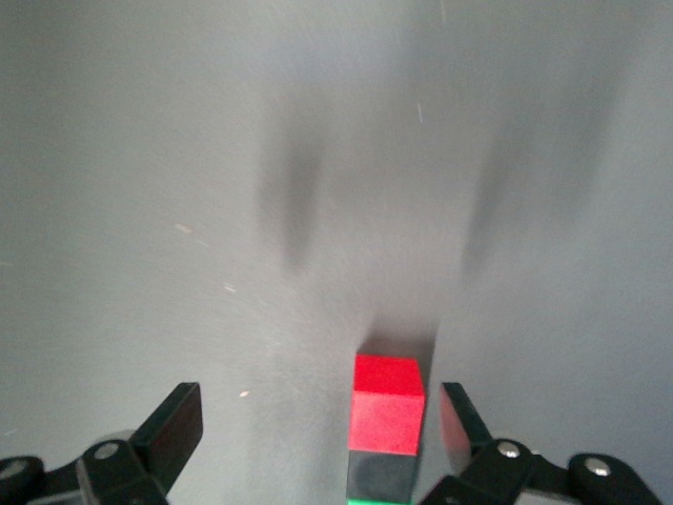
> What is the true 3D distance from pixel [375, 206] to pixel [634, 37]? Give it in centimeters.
13.7 cm
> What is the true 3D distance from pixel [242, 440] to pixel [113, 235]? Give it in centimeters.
14.0 cm
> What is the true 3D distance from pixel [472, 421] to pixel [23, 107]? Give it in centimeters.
24.5 cm
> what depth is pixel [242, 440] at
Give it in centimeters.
24.5 cm
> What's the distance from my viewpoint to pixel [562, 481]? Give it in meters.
0.099 m
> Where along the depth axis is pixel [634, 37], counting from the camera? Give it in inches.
7.1 in
